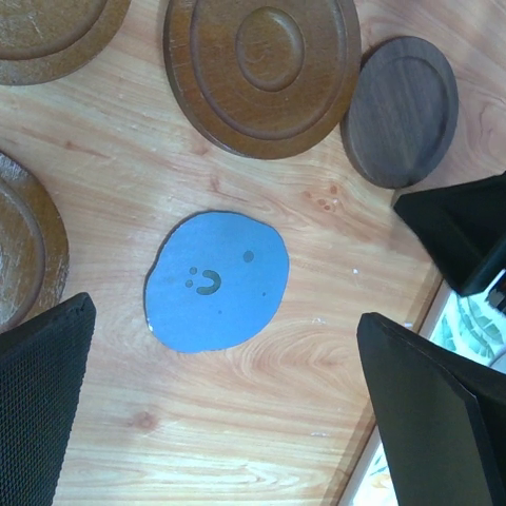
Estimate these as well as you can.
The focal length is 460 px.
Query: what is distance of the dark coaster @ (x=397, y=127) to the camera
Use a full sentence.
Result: The distance between the lens and the dark coaster @ (x=397, y=127) is 281 millimetres.
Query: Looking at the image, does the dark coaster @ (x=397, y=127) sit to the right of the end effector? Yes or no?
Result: Yes
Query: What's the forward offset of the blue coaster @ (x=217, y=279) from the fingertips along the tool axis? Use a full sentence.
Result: Moving straight along its axis, the tool tip reaches the level of the blue coaster @ (x=217, y=279) after 74 millimetres.
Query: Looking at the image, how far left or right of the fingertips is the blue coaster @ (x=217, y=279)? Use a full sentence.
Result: The arm's lateral step to align the jaws with the blue coaster @ (x=217, y=279) is 6 millimetres left.
